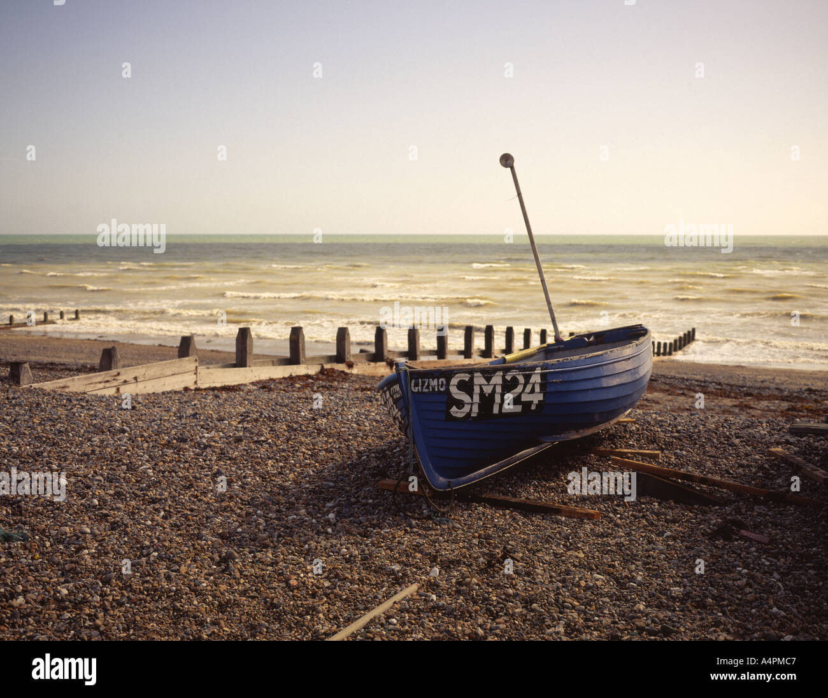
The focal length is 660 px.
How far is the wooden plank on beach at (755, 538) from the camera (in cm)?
662.9
